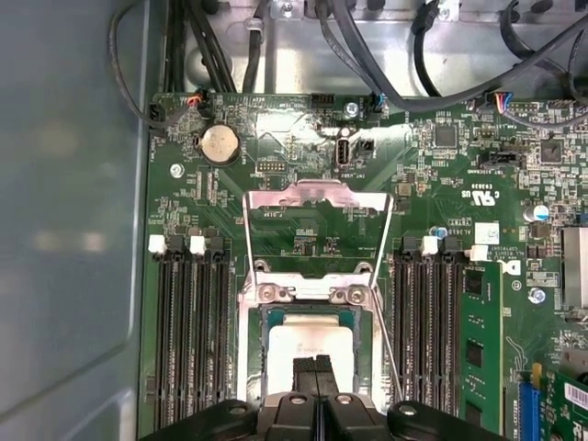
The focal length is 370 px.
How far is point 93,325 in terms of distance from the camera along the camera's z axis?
0.502 ft

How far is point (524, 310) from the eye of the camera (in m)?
0.193

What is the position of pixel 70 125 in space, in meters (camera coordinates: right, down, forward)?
(-0.083, -0.037, 0.136)

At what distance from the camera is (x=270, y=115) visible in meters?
0.200

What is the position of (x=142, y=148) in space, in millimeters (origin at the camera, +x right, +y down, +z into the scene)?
(-80, -41, 195)

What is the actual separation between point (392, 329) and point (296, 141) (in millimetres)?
112

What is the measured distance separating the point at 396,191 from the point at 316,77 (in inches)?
3.27

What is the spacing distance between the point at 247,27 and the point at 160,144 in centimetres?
8.8

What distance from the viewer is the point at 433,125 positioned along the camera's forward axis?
19.9 cm

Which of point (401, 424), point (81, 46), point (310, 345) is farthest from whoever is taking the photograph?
point (310, 345)

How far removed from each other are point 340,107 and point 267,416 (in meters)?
0.157

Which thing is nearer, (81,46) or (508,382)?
(81,46)

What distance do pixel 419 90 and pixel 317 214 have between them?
9.7cm

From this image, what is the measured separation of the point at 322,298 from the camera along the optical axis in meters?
0.188

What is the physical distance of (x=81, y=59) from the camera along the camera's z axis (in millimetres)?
141

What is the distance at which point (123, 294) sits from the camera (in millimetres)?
180

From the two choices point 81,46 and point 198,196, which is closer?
point 81,46

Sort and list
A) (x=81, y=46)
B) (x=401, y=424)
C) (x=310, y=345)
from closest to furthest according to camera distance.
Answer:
(x=401, y=424), (x=81, y=46), (x=310, y=345)

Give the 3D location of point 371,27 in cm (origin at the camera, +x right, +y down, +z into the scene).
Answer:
(4.8, -11.8, 21.7)

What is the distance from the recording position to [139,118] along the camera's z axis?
0.192 meters

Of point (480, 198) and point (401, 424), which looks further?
point (480, 198)

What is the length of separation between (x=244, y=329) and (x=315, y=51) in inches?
6.48

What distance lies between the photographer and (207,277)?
190 millimetres
